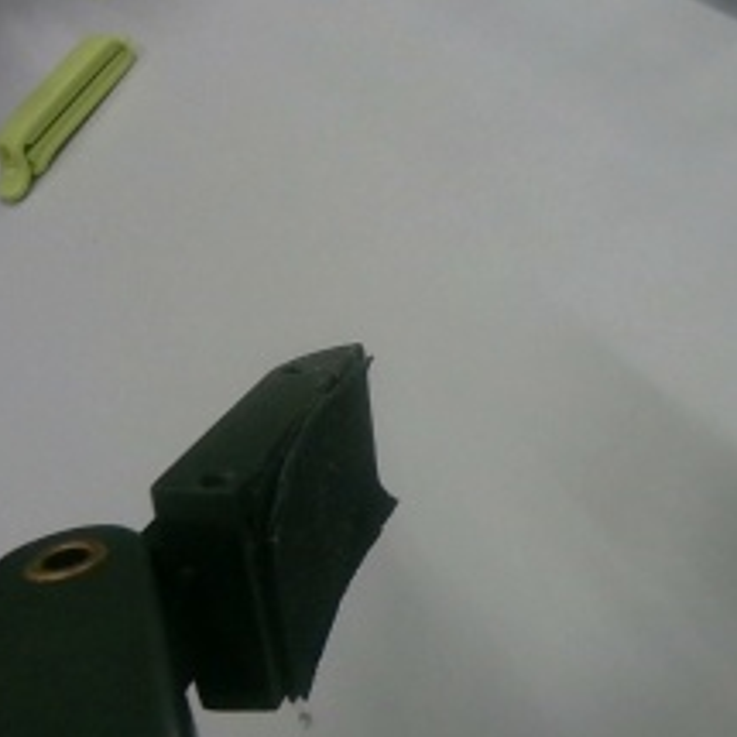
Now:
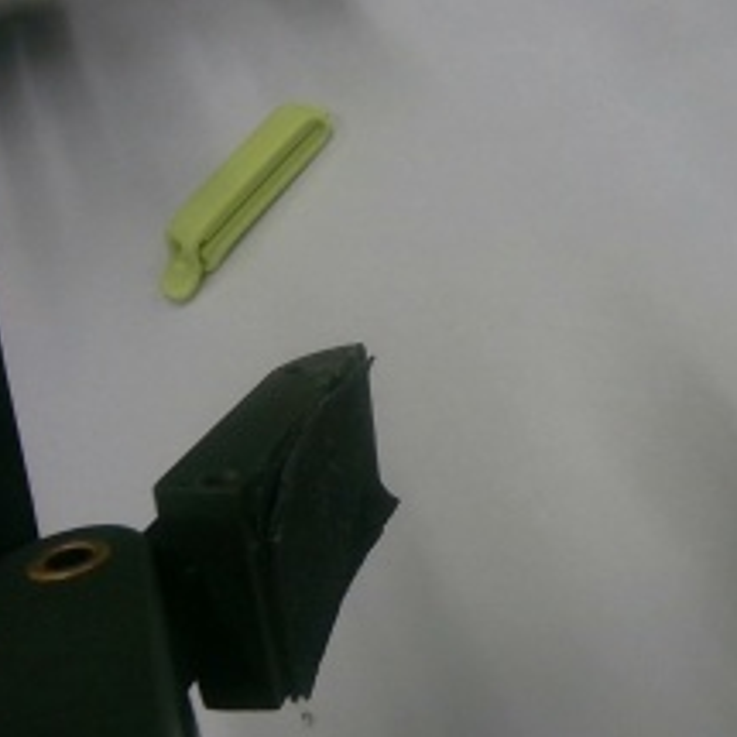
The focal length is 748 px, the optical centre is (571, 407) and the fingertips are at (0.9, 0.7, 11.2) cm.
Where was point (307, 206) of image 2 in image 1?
[121, 109]
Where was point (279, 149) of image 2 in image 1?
[88, 64]
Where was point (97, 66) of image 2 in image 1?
out of view
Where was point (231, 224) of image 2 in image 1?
[54, 129]
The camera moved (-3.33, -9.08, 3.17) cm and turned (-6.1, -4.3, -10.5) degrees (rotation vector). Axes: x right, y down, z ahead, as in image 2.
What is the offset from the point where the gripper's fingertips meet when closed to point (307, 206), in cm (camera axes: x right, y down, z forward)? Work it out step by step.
Same point in image 1: (121, 109)
Lens distortion: small
With the camera's turn undone = (121, 109) rotated by (6.1, 4.3, 10.5) degrees = (241, -48)
Disparity in y = -48 - 206 = -254 px
Pixels from centre = -48 - 407 = -455 px
Depth = (focal length * move down - pixels from centre * move ahead) / disparity = (748 * (-9.08) - (-455) * 3.17) / (-254) = (-6791.84 - (-1442.35)) / (-254) = -5349.49 / (-254) = 21.1 cm
Right of the camera = (x - centre x) * depth / focal length = (307 - 571) * 21.1 / 748 = -7.4 cm
Down from the camera = (y - centre y) * depth / focal length = (206 - 407) * 21.1 / 748 = -5.7 cm
From the fingertips = (right, down, depth) - fingertips = (-7.4, -5.7, 21.1) - (0.9, 0.7, 11.2) = (-8.3, -6.4, 9.9) cm
If I closed now, would that point be between the fingertips? no
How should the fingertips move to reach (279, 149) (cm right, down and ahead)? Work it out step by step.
Same point in image 1: (88, 64)
Lens distortion: small
With the camera's turn undone = (88, 64) rotated by (6.1, 4.3, 10.5) degrees = (215, -101)
Disparity in y = -101 - 149 = -250 px
Pixels from centre = -101 - 407 = -508 px
Depth = (focal length * move down - pixels from centre * move ahead) / disparity = (748 * (-9.08) - (-508) * 3.17) / (-250) = (-6791.84 - (-1610.36)) / (-250) = -5181.48 / (-250) = 20.7 cm
Right of the camera = (x - centre x) * depth / focal length = (279 - 571) * 20.7 / 748 = -8.1 cm
Down from the camera = (y - centre y) * depth / focal length = (149 - 407) * 20.7 / 748 = -7.1 cm
From the fingertips = (right, down, depth) - fingertips = (-8.1, -7.1, 20.7) - (0.9, 0.7, 11.2) = (-9.0, -7.8, 9.5) cm
If I closed now, would that point be between the fingertips? no
